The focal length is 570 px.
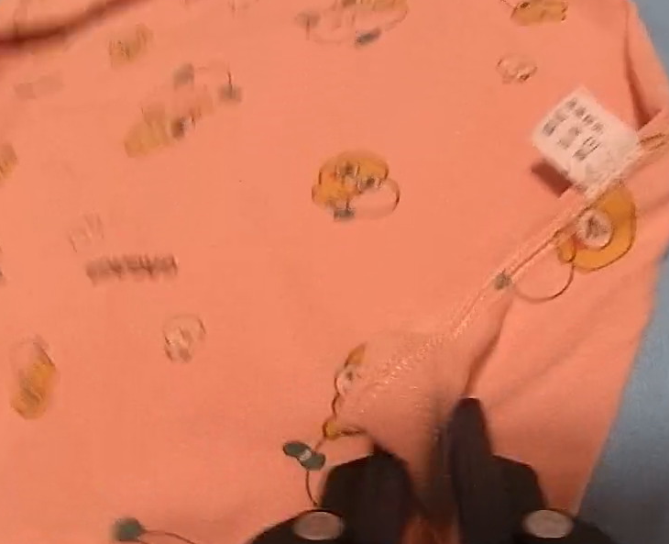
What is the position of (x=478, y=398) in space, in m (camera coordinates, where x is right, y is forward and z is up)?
(0.033, 0.125, -0.029)

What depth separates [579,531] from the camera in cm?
7.1

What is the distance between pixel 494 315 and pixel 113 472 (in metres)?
0.11

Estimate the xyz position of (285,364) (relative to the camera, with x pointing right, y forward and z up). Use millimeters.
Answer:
(-13, 143, -23)

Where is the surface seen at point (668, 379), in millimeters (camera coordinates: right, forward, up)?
(79, 116, -26)

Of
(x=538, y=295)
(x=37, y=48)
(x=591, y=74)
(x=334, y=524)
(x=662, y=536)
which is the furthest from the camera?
(x=37, y=48)

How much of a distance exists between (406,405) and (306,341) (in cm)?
3.8

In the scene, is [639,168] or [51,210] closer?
[639,168]

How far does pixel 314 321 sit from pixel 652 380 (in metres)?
0.09

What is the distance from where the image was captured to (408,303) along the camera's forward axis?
0.14 m

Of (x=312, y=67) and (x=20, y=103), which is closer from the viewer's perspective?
(x=312, y=67)

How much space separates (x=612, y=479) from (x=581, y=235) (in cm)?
6.2

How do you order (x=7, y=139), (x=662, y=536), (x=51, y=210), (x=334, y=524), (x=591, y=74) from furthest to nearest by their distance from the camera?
(x=7, y=139) > (x=51, y=210) > (x=591, y=74) > (x=662, y=536) > (x=334, y=524)

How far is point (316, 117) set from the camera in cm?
18.3

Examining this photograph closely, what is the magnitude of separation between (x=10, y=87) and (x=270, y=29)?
0.522ft

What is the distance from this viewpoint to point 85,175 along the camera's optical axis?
20.1 centimetres

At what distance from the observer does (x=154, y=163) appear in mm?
193

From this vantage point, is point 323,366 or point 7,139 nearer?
point 323,366

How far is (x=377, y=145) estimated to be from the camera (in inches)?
6.71

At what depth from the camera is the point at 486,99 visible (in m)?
0.17

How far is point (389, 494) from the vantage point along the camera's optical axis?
0.296ft

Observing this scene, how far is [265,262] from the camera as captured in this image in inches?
6.25

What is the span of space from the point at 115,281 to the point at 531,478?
13.4 cm
